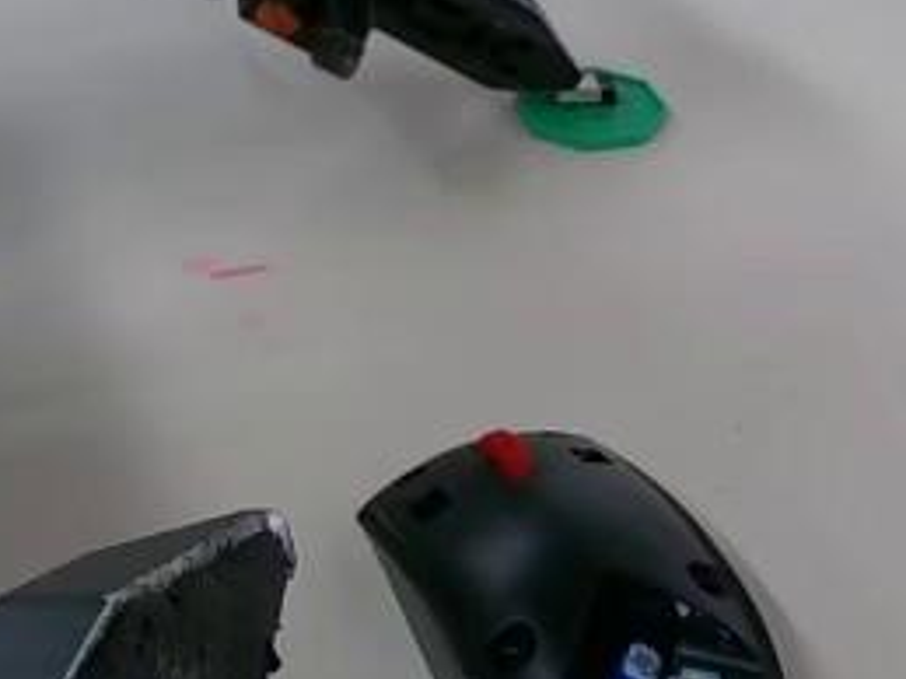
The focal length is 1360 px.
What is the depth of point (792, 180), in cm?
40.8
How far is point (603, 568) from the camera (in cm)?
24.7
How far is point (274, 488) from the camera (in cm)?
30.2
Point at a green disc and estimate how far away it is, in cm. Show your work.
Location: (596, 124)
Edges: (524, 119), (666, 103)
Size in the image = √((666 − 524)² + (119 − 103)²) = 143 px
Real size ≈ 4.6 cm
Distance from the camera = focal length × real size / size in the image = 1360 × 4.6 / 143 = 43.7 cm
